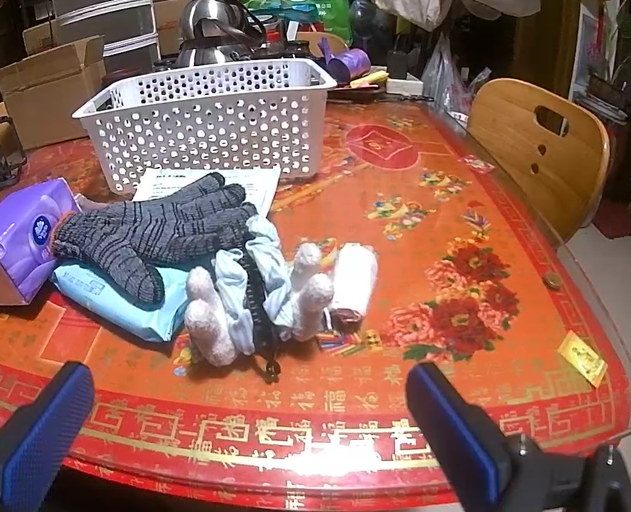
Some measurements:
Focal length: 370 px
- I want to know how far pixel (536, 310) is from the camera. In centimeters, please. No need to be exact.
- approx. 29 centimeters
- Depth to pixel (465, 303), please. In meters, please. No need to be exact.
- approx. 0.30 meters
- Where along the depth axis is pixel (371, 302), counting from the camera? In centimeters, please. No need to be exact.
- approx. 30 centimeters
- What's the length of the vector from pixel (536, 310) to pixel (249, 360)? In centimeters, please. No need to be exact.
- approx. 26 centimeters
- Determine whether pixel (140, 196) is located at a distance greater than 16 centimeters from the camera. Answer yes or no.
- yes
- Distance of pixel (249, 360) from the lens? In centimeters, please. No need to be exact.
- approx. 25 centimeters
